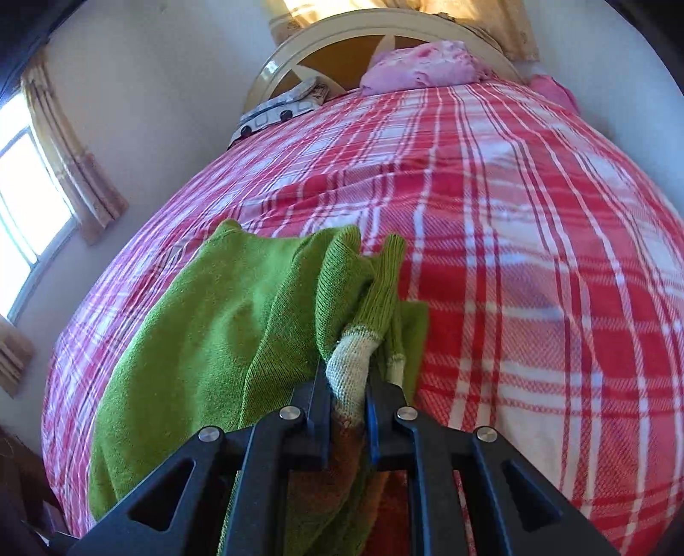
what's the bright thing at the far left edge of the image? a window
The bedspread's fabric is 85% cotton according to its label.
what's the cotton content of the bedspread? The bedspread is 85% cotton.
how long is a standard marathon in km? about 42.2 km
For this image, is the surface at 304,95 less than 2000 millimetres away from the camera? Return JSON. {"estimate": true}
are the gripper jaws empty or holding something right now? They're holding a bunched-up piece of knit fabric.
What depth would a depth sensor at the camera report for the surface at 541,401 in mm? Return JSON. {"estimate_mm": 94}
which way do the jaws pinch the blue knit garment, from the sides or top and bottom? it's green, not blue; pinched from the sides
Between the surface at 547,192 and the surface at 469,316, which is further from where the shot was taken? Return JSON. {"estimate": "surface at 547,192"}
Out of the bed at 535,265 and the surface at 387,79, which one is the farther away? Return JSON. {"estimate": "surface at 387,79"}
